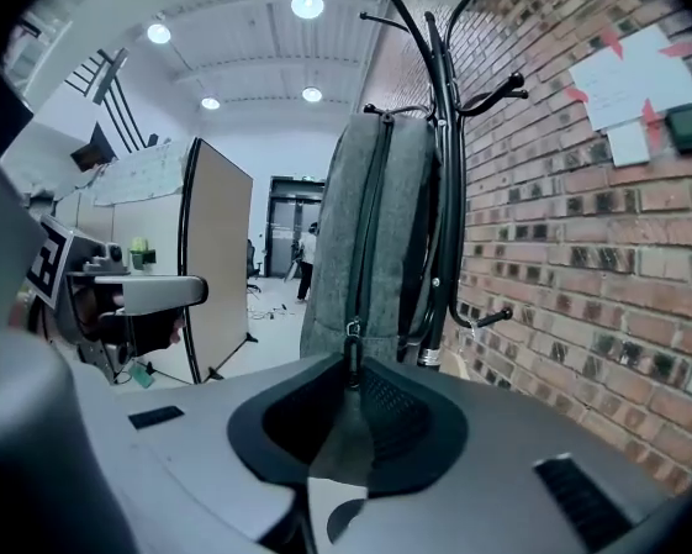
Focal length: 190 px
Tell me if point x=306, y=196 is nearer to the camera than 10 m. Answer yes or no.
Yes.
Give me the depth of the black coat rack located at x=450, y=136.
~0.21 m.
